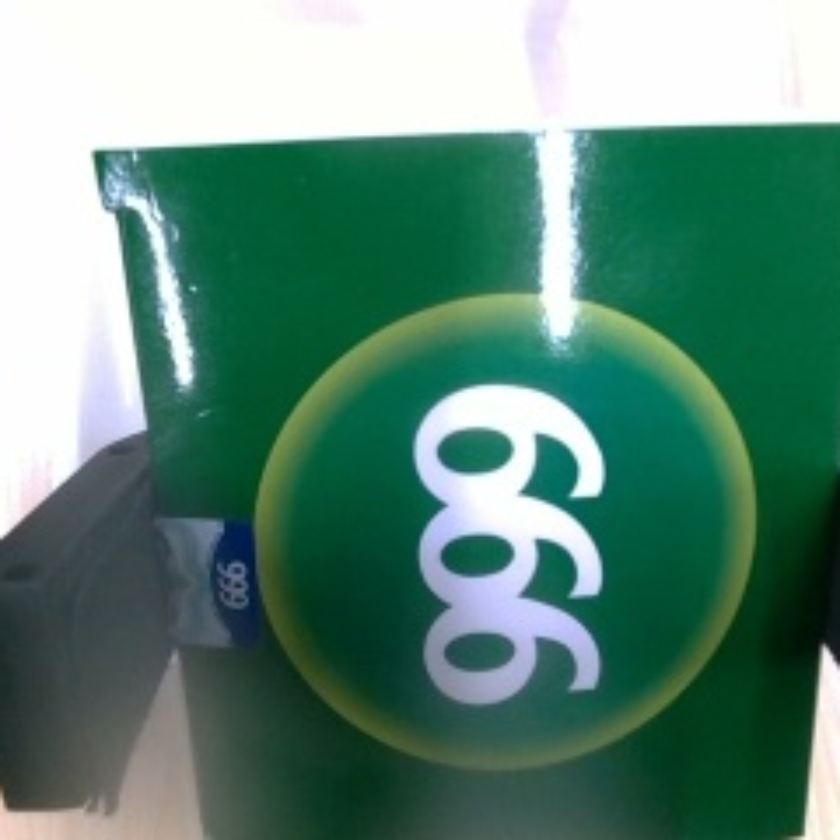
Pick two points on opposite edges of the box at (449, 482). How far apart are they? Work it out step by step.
Physical size ≈ 7.2 cm
Opposite edges: (157, 485), (833, 480)
Size in the image = √((833 - 157)² + (485 - 480)²) = 676 px
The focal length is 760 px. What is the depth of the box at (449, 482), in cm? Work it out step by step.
Distance = focal length · physical size / size in the image = 760 · 7.2 / 676 = 8.1 cm
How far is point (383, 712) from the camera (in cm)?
8.5
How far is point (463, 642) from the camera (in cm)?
8.2
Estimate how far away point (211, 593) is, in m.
0.084
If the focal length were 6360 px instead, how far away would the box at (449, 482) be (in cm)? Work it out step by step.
Distance = focal length · physical size / size in the image = 6360 · 7.2 / 676 = 67.7 cm
